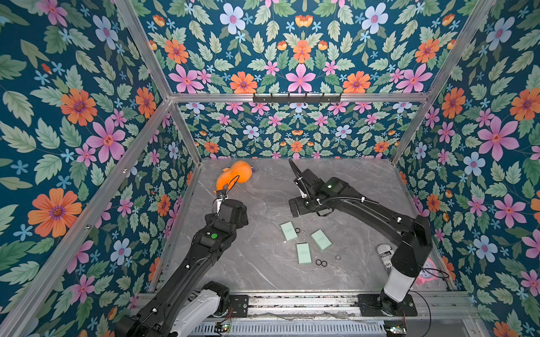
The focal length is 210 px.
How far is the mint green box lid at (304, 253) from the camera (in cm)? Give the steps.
Actual span ≈ 8.3 cm
Edge pixels: (302, 243), (305, 263)
Apparent span = √((305 − 302)² + (263 − 243)²) = 20 px
Depth = focal length × actual span / apparent span = 210 × 8.3 / 20 = 87.2 cm
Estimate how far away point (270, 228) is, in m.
0.96
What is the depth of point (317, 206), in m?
0.66
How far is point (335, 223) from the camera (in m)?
0.97
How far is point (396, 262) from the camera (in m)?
0.50
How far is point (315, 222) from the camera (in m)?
0.98
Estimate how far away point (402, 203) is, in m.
1.04
